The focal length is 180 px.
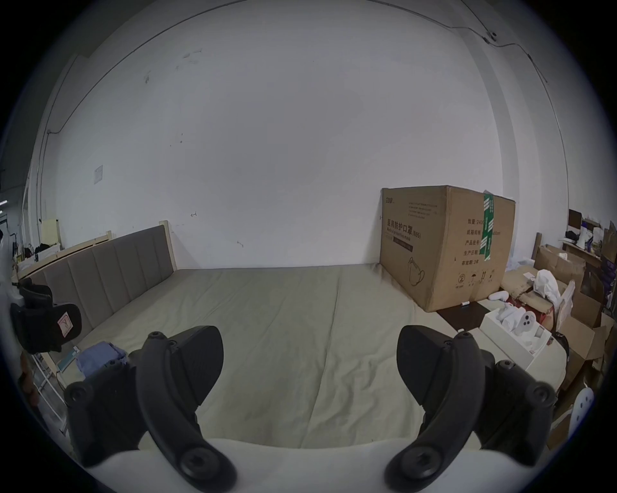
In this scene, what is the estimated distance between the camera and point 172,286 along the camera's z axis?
0.88 meters

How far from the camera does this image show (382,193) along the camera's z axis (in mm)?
1071

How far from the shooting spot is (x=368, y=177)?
41.15 inches

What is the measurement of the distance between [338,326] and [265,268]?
71.3 centimetres

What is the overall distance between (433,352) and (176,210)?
1.47 meters

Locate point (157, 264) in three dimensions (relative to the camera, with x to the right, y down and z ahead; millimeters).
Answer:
(-1019, 118, 955)

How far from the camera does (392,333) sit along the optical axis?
1.728ft

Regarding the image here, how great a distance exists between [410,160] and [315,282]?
99.2cm

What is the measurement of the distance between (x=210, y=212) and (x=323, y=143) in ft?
2.78

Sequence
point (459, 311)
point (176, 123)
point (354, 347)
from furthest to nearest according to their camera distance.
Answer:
point (176, 123), point (459, 311), point (354, 347)

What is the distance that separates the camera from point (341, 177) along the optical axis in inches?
41.33

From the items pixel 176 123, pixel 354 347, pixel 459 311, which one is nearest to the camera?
pixel 354 347

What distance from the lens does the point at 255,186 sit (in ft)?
3.49

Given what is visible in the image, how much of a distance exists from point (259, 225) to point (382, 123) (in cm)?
104.1

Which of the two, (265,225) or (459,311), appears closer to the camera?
(459,311)

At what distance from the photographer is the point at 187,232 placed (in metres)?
1.12

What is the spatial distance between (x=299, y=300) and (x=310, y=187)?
66.5 cm

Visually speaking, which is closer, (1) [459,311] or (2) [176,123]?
(1) [459,311]

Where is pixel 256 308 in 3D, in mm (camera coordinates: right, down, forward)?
(-216, 258, 711)

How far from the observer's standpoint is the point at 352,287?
2.844ft

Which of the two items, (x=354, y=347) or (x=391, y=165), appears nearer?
(x=354, y=347)

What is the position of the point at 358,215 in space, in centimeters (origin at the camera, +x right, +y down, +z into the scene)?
(31.8, -19.6, 111.3)

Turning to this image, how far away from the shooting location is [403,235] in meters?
0.84
